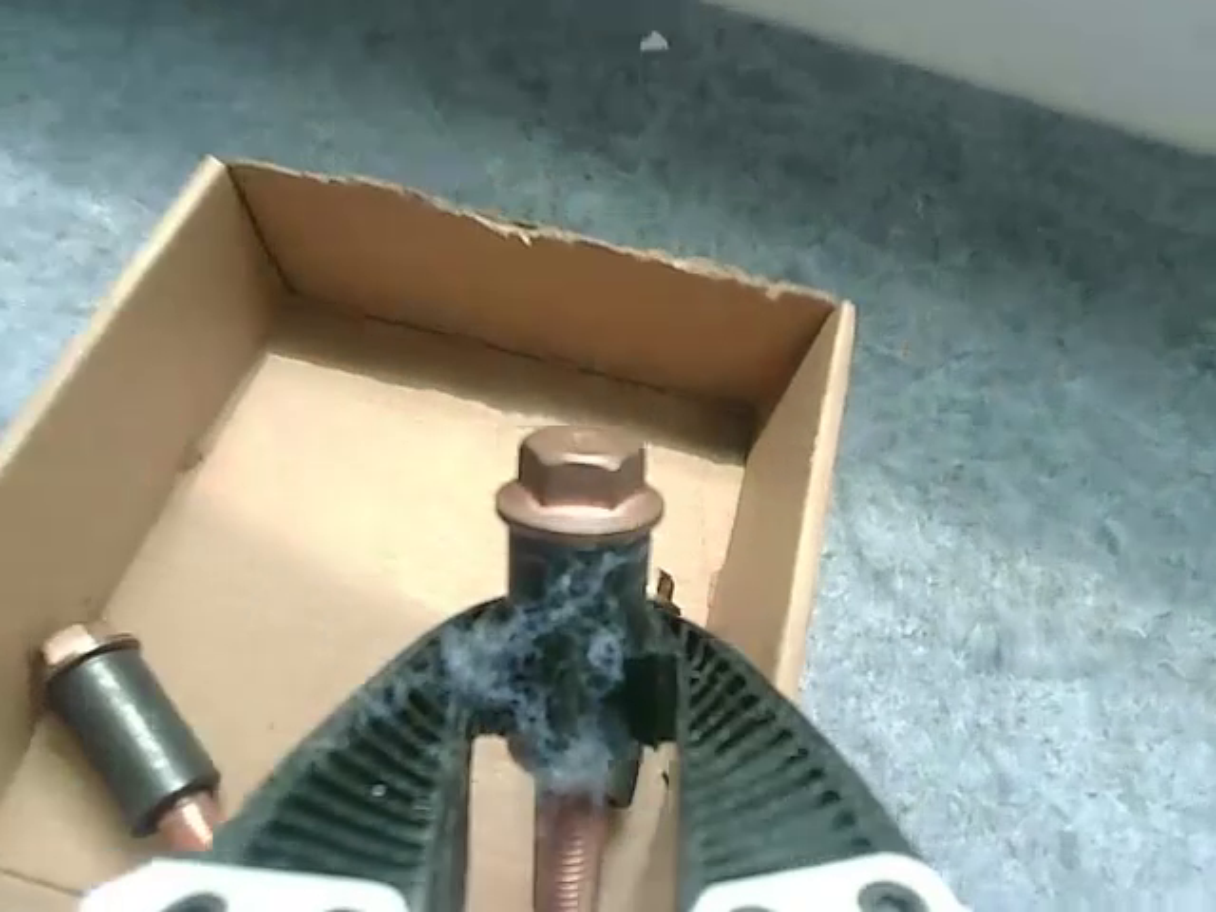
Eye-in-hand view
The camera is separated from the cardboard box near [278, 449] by 8.5 inches.
